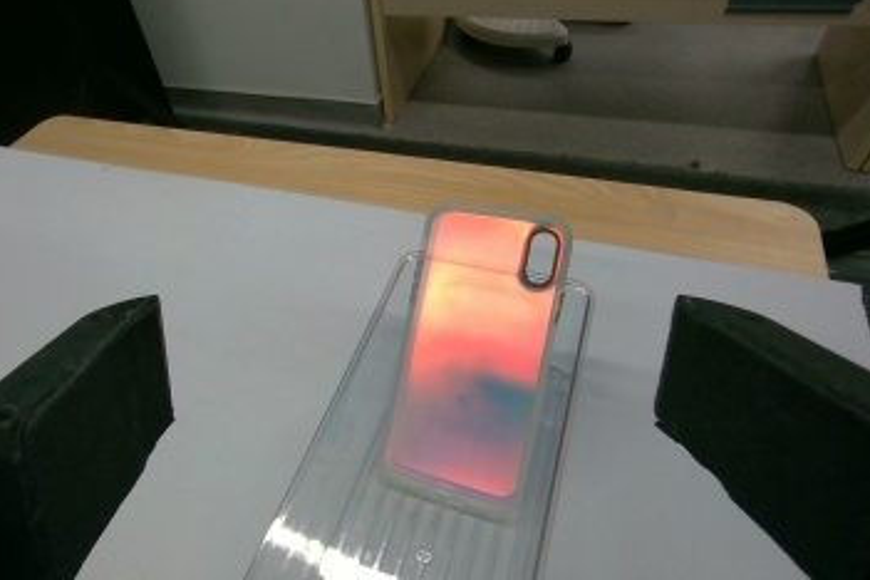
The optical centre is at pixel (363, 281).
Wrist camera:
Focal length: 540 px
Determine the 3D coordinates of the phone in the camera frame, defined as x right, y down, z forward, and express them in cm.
(5.1, 6.9, 26.9)
